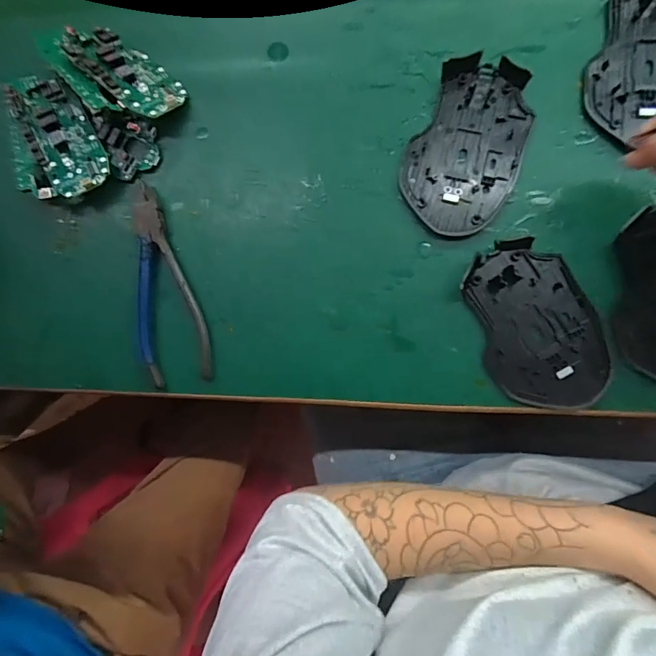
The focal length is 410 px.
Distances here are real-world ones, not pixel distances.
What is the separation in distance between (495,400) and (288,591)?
17.5 centimetres

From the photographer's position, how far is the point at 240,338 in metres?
0.296

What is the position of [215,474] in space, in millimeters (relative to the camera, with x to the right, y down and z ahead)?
(-165, 215, 597)

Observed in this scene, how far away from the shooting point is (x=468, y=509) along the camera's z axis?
284mm

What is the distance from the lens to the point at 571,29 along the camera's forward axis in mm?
272

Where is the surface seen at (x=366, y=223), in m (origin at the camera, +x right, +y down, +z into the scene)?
(0.027, -0.074, 0.289)

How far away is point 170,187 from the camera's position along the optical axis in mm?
306

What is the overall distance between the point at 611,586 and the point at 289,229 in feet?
1.037

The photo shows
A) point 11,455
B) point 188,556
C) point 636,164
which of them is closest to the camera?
point 636,164

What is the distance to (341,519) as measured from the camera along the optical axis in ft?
0.926

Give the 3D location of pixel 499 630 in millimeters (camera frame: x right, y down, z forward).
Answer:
(85, 150, 202)

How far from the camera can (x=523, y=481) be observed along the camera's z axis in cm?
32.7

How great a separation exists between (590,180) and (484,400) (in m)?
0.162

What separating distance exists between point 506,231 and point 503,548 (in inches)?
8.45

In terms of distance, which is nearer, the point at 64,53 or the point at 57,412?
the point at 64,53

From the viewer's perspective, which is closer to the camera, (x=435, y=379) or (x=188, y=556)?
(x=435, y=379)

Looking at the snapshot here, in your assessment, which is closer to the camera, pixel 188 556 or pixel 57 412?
pixel 57 412

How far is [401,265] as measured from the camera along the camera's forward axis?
28.4 cm

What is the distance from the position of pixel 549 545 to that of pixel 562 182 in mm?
241

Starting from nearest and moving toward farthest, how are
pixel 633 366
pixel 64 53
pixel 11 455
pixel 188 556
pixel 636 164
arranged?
1. pixel 636 164
2. pixel 633 366
3. pixel 64 53
4. pixel 188 556
5. pixel 11 455

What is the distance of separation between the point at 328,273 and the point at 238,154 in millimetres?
111

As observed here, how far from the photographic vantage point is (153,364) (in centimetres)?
30.1

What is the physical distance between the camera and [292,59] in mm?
297
